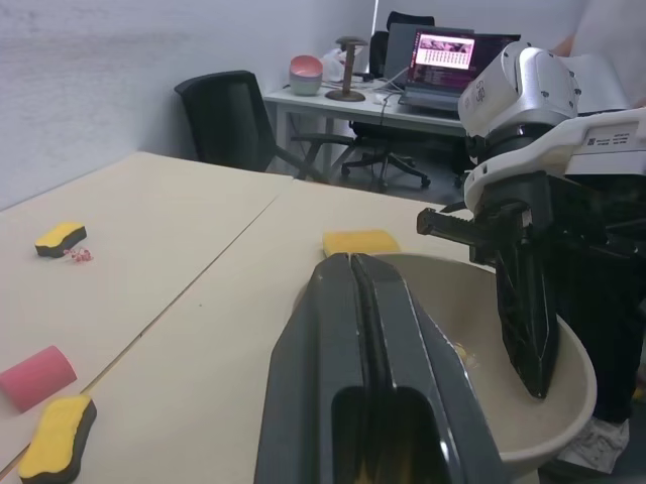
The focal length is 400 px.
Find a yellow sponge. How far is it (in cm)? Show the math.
Pixel: (55, 453)
Opposite edges: (37, 430), (82, 451)
Span in the image = √((82 - 37)² + (451 - 430)²) = 50 px
Actual span ≈ 3.6 cm
Distance from the camera = focal length · actual span / span in the image = 400 · 3.6 / 50 = 28.8 cm
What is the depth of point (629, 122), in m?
0.15
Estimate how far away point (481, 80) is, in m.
0.26
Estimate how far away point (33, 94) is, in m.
0.68
